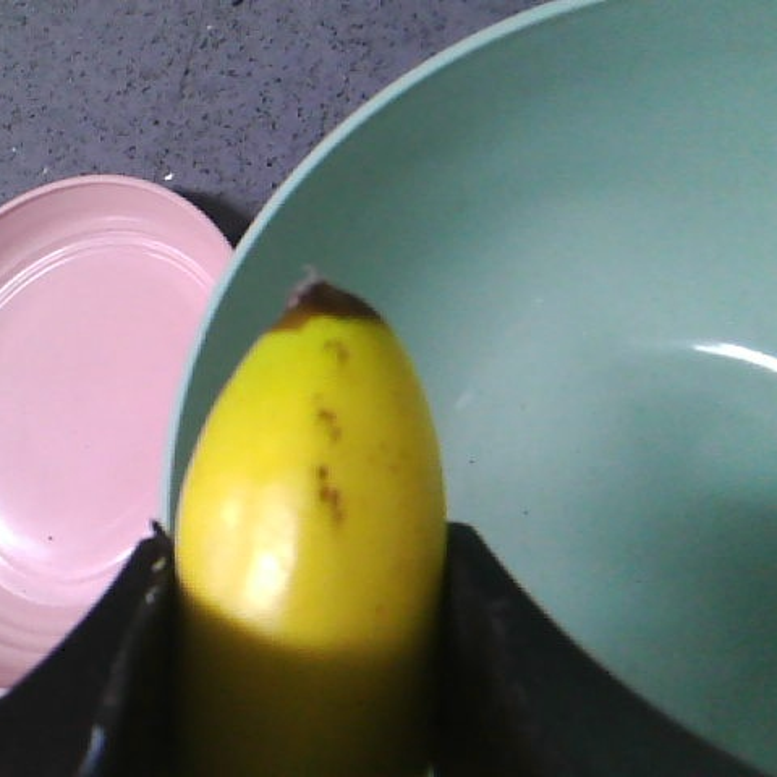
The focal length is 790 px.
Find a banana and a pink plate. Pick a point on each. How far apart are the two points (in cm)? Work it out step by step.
Banana: pixel (309, 525), depth ~ 8.6 cm
Pink plate: pixel (15, 421), depth ~ 34.0 cm
Offset across the image ~ 11.6 cm
Depth offset = 34.0 - 8.6 = 25.4 cm
Straight-line distance = sqrt(offset across the image**2 + depth offset**2) = sqrt(11.6**2 + 25.4**2) = 27.9 cm
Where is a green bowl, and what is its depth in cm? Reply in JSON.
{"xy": [557, 206], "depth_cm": 21.3}
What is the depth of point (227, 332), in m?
0.19
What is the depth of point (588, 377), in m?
0.23
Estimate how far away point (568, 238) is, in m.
0.22
